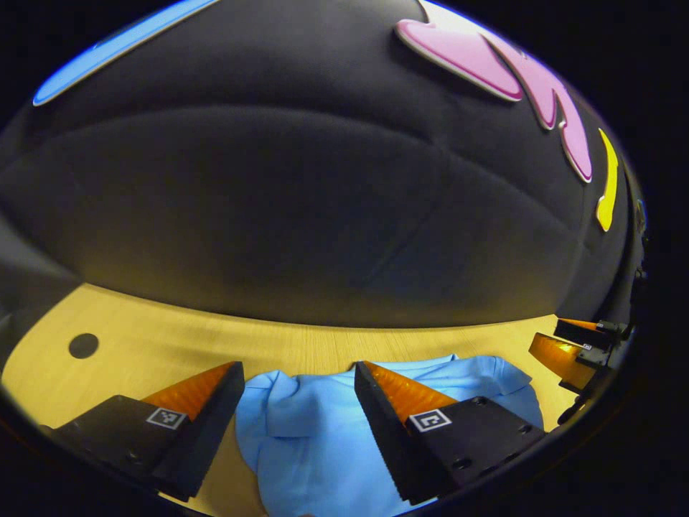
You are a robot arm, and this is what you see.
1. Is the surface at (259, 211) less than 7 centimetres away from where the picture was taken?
No
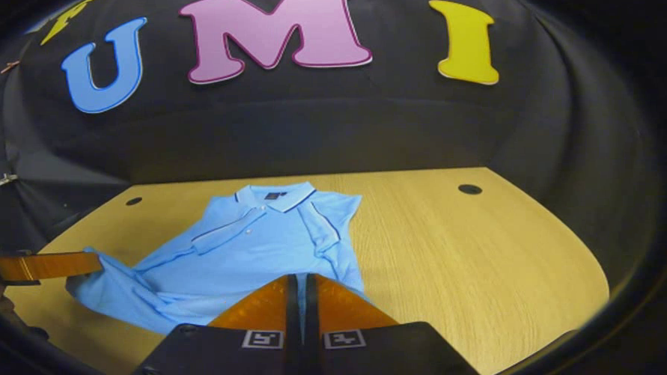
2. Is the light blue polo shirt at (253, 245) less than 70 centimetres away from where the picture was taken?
Yes
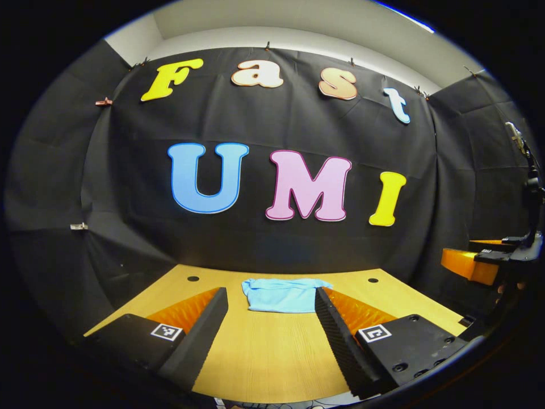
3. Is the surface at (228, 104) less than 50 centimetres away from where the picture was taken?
No
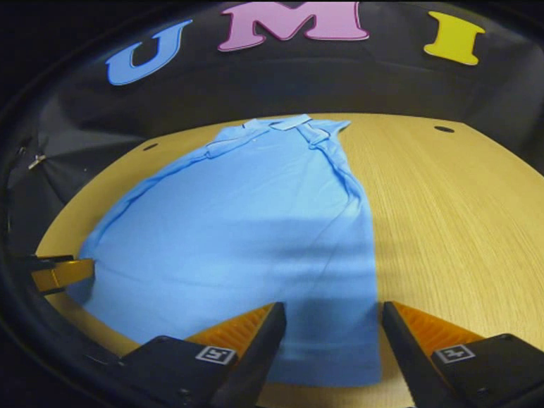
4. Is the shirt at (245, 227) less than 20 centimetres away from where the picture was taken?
No
